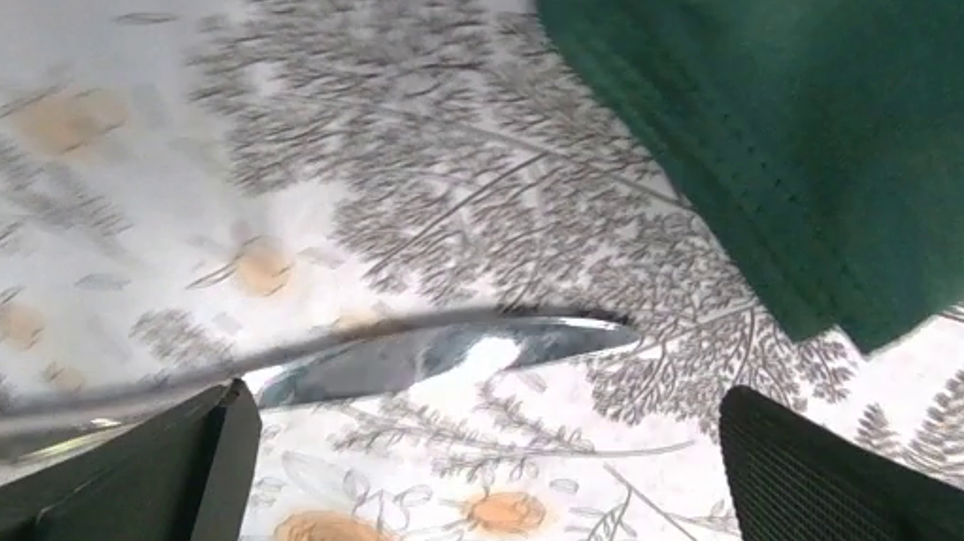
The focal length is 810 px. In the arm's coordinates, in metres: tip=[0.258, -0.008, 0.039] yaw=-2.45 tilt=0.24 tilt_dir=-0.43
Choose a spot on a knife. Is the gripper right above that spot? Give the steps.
Knife: pixel (465, 349)
Spot straight below the gripper: (496, 308)
Gap right in the picture ≈ -0.007 m
Gap up in the picture ≈ -0.013 m
Picture right, in the arm's axes = (cos(yaw), sin(yaw)) = (cos(-2.45), sin(-2.45)) = (-0.770, -0.638)
Picture up, in the arm's axes = (-sin(yaw), cos(yaw)) = (0.638, -0.770)
Move = gap right · picture right + gap up · picture up = -0.007 · (-0.770, -0.638) + (-0.013) · (0.638, -0.770) = (-0.003, 0.014) m
New position = tip + move = (0.258, -0.008) + (-0.003, 0.014) = (0.255, 0.006) m
Distance to move = √((-0.003)² + 0.014²) = 0.014 m
Lined up (within 0.02 m)? 0.014 < 0.02, so yes
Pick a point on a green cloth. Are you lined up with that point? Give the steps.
Green cloth: pixel (927, 36)
Spot straight below the gripper: (496, 308)
Gap right in the picture ≈ 0.059 m
Gap up in the picture ≈ 0.068 m
Picture right, in the arm's axes = (cos(yaw), sin(yaw)) = (cos(-2.45), sin(-2.45)) = (-0.770, -0.638)
Picture up, in the arm's axes = (-sin(yaw), cos(yaw)) = (0.638, -0.770)
Move = gap right · picture right + gap up · picture up = 0.059 · (-0.770, -0.638) + 0.068 · (0.638, -0.770) = (-0.002, -0.090) m
New position = tip + move = (0.258, -0.008) + (-0.002, -0.090) = (0.256, -0.098) m
Distance to move = √((-0.002)² + (-0.090)²) = 0.090 m
Lined up (within 0.02 m)? 0.090 ≥ 0.02, so no
